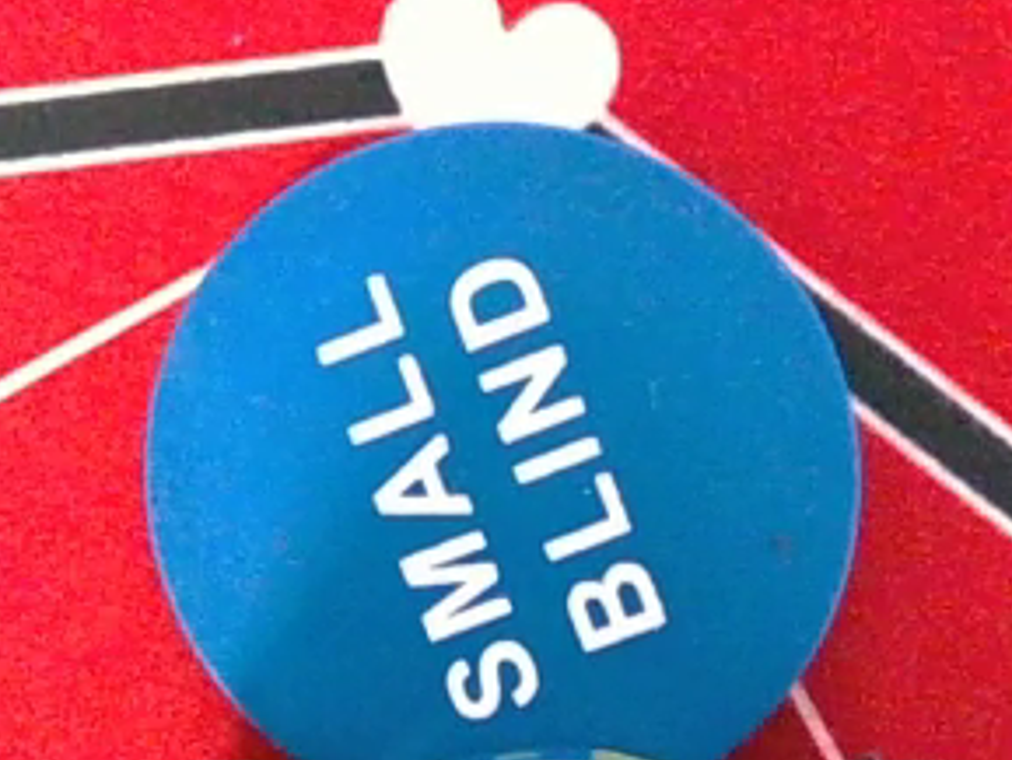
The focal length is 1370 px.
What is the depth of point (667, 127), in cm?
9.5
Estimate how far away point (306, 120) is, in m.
0.096
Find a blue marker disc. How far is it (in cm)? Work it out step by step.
Location: (506, 443)
Endpoints: (150, 477), (852, 432)
Size in the image = sqrt((852 - 150)^2 + (477 - 432)^2) = 703 px
Physical size ≈ 4.8 cm
Distance from the camera = focal length * physical size / size in the image = 1370 * 4.8 / 703 = 9.4 cm
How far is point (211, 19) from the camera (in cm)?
9.6
